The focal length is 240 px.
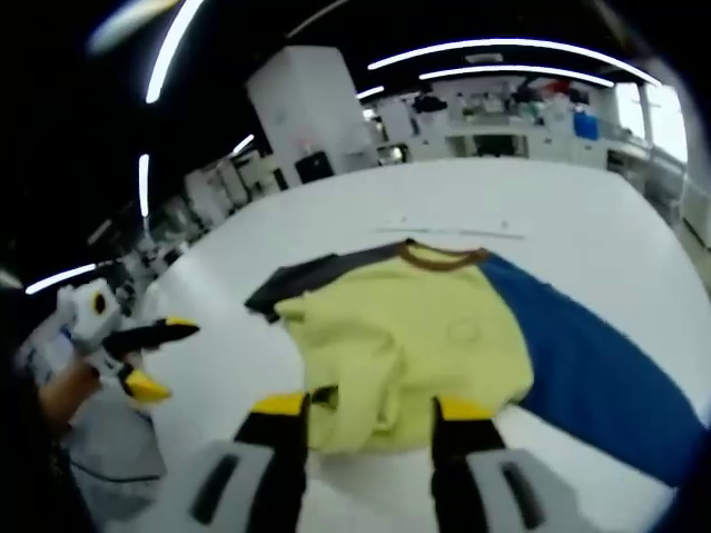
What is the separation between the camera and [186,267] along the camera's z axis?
0.944 metres

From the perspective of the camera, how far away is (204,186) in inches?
183.39

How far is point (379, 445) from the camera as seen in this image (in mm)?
146

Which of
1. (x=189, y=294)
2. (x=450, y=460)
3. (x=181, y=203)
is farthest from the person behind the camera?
(x=181, y=203)

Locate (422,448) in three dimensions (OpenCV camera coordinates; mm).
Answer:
(50, 138, 133)

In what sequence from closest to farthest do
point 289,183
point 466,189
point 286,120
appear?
point 466,189, point 286,120, point 289,183

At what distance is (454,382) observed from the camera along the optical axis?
168 millimetres

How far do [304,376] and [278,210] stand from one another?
0.917 m

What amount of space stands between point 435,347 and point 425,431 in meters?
0.083

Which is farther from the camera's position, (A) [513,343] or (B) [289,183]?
(B) [289,183]

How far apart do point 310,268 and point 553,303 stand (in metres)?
0.376

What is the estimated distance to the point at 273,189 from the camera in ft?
16.691

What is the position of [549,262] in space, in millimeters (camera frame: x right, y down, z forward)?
(262, -13, 238)

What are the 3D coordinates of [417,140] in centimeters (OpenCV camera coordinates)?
(59.4, -125.7, 201.2)

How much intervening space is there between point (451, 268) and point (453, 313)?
79mm

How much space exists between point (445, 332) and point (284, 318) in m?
0.218

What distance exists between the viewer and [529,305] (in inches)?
7.86

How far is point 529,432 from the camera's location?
0.349 feet

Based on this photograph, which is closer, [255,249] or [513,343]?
[513,343]

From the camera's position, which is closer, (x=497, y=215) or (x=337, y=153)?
(x=497, y=215)

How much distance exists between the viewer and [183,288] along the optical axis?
2.266 feet

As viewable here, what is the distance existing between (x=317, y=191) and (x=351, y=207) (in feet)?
1.438

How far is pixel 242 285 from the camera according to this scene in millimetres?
491
